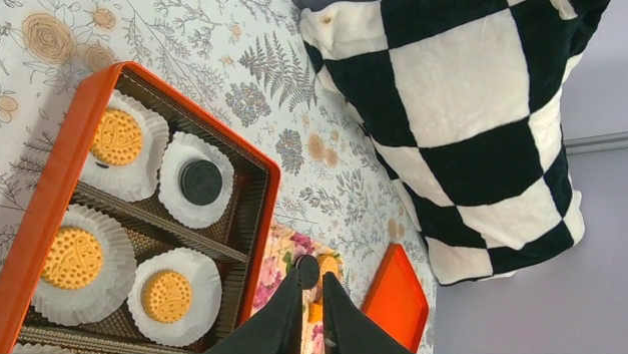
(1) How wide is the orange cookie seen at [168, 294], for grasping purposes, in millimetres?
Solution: 47 mm, roughly.
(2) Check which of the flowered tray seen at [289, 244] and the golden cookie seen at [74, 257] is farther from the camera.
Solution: The flowered tray lies farther out.
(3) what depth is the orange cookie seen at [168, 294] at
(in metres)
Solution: Approximately 0.400 m.
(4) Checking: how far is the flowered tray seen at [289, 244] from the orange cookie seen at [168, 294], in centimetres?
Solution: That's roughly 19.5 cm.
